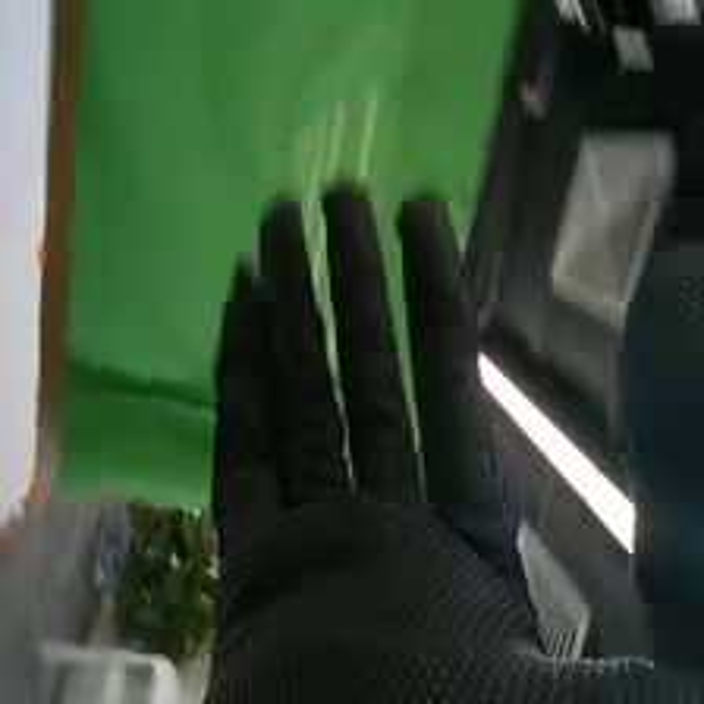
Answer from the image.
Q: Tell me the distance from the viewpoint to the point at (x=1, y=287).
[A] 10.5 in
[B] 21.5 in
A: [A] 10.5 in
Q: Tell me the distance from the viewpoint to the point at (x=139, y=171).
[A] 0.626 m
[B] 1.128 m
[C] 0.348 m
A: [B] 1.128 m
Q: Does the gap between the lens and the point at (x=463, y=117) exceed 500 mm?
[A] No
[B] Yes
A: [B] Yes
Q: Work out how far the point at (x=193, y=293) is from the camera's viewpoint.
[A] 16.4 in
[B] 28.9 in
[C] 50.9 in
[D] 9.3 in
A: [C] 50.9 in
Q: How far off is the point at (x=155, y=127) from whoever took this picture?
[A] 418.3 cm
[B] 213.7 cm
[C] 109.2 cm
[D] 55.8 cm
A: [C] 109.2 cm
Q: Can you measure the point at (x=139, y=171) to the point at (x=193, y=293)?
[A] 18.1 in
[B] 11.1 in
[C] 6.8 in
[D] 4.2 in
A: [B] 11.1 in
